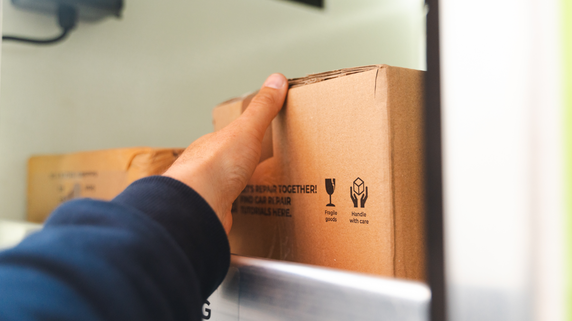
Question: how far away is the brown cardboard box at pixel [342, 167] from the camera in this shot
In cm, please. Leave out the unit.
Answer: 60.6

